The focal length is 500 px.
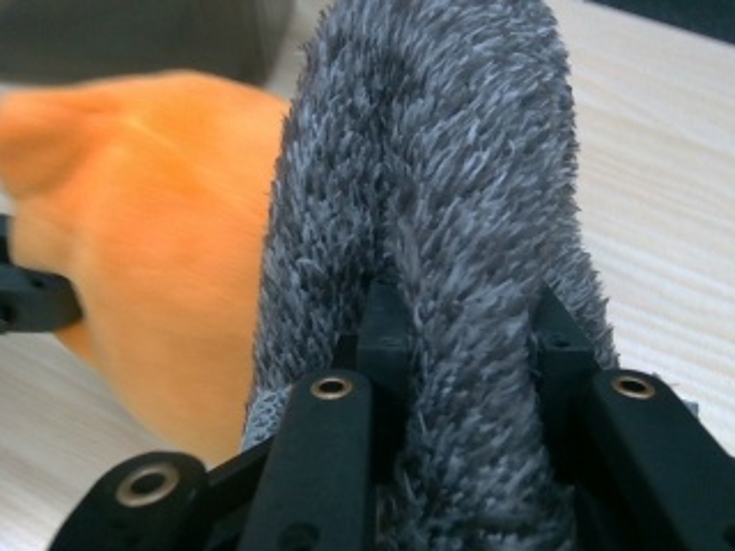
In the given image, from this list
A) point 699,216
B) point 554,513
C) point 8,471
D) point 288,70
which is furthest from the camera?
point 288,70

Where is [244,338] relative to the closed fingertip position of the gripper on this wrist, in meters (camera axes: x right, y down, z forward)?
(-0.049, 0.009, 0.015)

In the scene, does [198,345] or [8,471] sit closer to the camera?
[198,345]

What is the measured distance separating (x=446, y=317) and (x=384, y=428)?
0.019 meters

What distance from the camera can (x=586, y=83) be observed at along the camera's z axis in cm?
32.5

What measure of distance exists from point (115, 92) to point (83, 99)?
0.036ft

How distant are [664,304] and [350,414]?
225 millimetres

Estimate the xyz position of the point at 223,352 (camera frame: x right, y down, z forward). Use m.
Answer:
(-0.035, 0.019, 0.127)

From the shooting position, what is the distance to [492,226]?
77 mm

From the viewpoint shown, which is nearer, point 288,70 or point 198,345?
point 198,345

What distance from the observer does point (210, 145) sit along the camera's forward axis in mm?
132

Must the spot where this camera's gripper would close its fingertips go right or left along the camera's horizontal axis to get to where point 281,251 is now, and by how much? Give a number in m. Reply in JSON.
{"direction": "left", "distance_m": 0.034}

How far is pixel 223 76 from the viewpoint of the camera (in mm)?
302

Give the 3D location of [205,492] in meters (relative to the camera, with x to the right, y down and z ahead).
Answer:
(-0.019, 0.026, 0.061)

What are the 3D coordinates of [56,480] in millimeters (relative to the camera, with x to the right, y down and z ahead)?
(-118, 78, 200)

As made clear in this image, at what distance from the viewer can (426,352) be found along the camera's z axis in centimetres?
7.7

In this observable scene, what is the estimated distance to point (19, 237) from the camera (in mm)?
143

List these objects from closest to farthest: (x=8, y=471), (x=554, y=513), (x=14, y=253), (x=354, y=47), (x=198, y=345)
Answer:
(x=554, y=513)
(x=354, y=47)
(x=198, y=345)
(x=14, y=253)
(x=8, y=471)

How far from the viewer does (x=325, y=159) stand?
91 millimetres

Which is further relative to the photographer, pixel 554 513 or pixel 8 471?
pixel 8 471

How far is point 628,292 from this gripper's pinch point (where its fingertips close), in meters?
0.168

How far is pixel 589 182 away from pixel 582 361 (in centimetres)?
23.6

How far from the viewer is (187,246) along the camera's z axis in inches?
4.88

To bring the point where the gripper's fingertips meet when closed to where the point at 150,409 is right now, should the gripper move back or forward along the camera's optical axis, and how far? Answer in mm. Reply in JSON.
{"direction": "forward", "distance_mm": 32}

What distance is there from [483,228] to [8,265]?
0.457ft

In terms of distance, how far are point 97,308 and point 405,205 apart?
0.103 metres

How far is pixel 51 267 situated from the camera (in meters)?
0.149
